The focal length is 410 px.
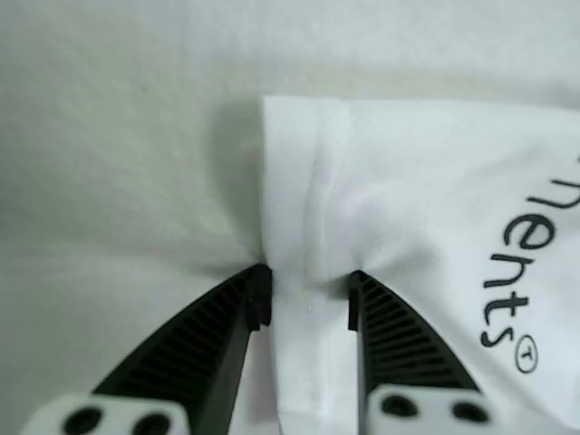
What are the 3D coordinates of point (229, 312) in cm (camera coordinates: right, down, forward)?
(-1.6, 2.5, 10.8)

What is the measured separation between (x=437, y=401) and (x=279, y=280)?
0.065m

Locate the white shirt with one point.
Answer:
(408, 200)

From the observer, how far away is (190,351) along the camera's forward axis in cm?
9.3

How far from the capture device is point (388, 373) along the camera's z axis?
3.37 inches

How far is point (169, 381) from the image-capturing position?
0.085 metres

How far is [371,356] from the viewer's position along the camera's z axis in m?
0.091

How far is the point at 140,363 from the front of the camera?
89 millimetres

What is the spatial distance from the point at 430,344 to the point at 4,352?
12.8cm

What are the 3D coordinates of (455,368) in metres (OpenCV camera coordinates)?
(0.035, 0.032, 0.088)

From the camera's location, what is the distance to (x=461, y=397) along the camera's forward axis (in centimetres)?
7.9

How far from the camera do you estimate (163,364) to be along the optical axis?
0.089 metres

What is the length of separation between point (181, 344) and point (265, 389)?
0.236ft

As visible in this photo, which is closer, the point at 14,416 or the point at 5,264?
the point at 5,264

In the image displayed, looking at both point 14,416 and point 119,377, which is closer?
point 119,377

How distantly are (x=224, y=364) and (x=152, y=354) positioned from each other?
0.016 metres

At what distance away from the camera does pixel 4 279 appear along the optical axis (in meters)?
0.117

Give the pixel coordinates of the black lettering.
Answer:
[517,263]
